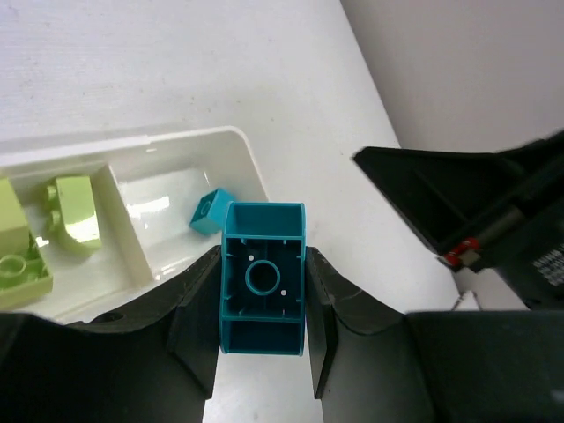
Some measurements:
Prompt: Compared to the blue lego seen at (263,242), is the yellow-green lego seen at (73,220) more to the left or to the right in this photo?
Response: Left

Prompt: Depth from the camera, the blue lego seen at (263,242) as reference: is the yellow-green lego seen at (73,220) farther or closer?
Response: Farther

